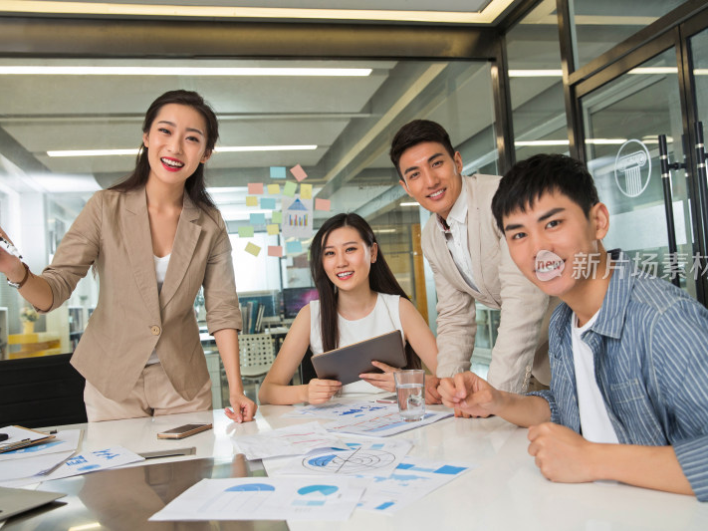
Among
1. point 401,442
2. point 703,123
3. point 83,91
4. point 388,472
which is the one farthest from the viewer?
point 83,91

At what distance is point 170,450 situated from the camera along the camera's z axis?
4.23 feet

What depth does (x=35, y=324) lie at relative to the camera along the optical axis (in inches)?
138

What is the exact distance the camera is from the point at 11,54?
336 cm

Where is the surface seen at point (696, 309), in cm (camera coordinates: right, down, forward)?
(52, 7, 90)

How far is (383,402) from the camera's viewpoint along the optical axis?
1.74 meters

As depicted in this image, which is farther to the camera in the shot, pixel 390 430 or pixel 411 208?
pixel 411 208

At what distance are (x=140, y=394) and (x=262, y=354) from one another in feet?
6.65

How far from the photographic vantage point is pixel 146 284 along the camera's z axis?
1.80m

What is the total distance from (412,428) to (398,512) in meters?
0.53

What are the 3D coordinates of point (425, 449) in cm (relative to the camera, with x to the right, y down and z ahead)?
(14, 36, 116)

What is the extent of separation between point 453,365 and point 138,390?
97cm

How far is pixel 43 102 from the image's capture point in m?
3.49

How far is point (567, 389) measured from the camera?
3.85 ft

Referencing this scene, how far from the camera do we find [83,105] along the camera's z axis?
139 inches

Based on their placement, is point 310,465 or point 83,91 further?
point 83,91

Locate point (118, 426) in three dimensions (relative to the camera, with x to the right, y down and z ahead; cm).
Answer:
(-66, 45, 166)

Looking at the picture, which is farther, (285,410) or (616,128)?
(616,128)

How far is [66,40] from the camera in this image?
3.37 meters

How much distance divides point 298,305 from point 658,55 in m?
2.41

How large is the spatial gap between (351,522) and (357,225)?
1617mm

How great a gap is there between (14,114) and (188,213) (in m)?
2.22

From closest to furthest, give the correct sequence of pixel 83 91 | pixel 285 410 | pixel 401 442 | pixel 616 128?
pixel 401 442
pixel 285 410
pixel 616 128
pixel 83 91
